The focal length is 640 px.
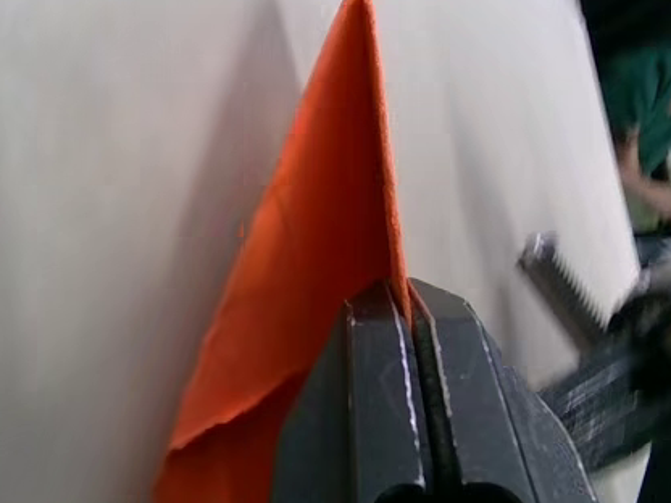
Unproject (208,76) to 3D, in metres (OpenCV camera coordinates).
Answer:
(-0.024, -0.033, 0.119)

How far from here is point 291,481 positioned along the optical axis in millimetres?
61

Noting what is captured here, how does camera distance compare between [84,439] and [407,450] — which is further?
[84,439]

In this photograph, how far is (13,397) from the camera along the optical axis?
0.075 m

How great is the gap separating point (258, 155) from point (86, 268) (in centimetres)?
4.8

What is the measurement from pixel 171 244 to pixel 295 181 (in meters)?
0.026

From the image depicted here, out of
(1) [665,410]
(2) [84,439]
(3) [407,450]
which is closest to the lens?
(3) [407,450]

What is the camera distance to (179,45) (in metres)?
0.114

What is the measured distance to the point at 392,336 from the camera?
7.4cm

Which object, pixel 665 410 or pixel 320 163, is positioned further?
pixel 665 410

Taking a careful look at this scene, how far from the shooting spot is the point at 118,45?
102 millimetres

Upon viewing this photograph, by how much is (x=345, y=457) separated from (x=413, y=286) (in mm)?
34

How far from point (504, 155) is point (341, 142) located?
189mm

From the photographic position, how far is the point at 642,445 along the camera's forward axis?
189 millimetres

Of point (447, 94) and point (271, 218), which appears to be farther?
point (447, 94)

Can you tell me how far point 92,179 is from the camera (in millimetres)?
92

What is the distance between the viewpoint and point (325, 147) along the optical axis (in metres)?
0.117

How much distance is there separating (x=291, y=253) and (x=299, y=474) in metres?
0.052

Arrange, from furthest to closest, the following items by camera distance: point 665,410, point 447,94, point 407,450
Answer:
point 447,94 → point 665,410 → point 407,450

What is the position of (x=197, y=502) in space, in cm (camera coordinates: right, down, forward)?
(-1.9, 3.4, 8.6)

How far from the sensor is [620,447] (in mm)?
188

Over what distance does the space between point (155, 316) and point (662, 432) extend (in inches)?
6.42

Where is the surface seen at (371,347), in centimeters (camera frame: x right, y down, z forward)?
(0.4, 1.1, 7.2)
